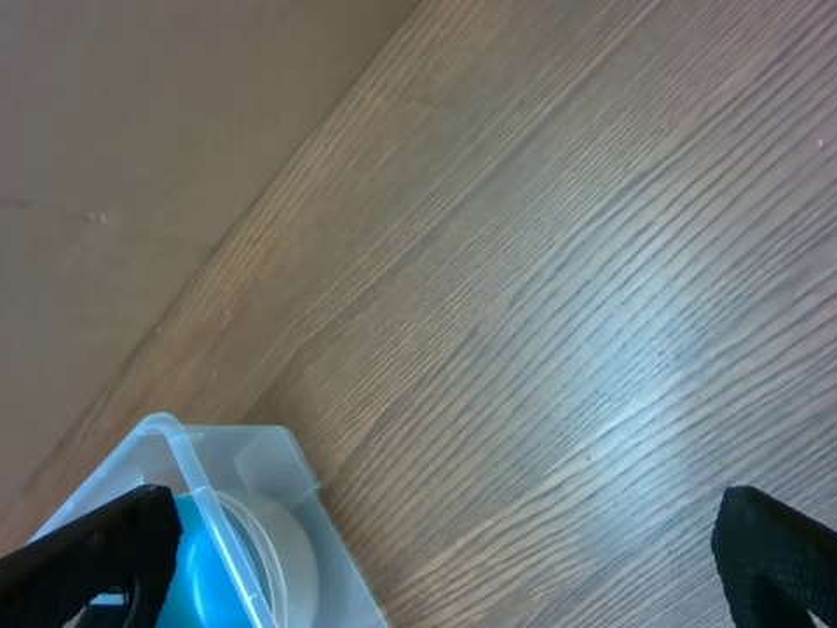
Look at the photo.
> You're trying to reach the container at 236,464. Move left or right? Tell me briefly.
Relative to the gripper, the container at 236,464 is on the left.
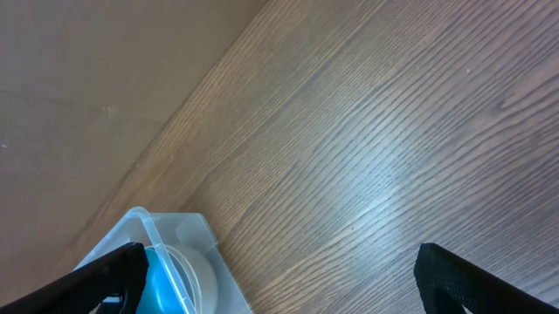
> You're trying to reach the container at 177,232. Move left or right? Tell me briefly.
Relative to the gripper, the container at 177,232 is on the left.
